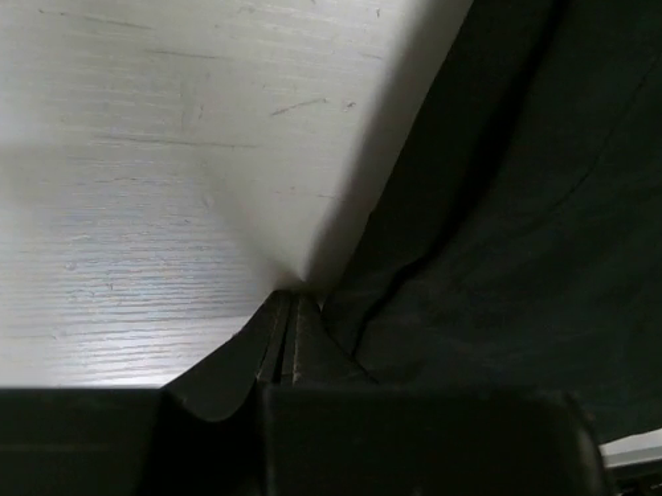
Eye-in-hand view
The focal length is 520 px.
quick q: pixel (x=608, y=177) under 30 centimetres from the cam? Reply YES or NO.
YES
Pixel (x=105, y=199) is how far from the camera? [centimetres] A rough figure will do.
Approx. 10 centimetres
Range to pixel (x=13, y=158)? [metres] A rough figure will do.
Approx. 0.09 metres
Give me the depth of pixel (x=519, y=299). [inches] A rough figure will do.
Approx. 6 inches
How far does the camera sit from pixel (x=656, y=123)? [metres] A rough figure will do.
Approx. 0.12 metres
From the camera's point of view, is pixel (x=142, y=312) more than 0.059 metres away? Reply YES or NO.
YES
